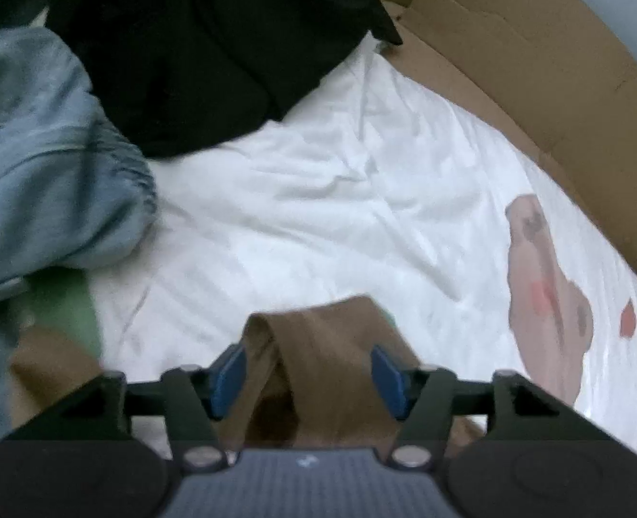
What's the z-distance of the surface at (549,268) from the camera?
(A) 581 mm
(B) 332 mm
(B)
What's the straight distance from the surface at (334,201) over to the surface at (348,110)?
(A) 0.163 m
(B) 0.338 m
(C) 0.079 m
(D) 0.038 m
(C)
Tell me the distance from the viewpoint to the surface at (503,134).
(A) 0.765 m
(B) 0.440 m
(B)
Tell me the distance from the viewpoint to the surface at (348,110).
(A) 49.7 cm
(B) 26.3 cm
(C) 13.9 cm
(B)
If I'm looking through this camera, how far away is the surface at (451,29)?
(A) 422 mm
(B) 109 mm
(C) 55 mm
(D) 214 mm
(A)
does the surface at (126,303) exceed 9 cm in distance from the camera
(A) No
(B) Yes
(B)
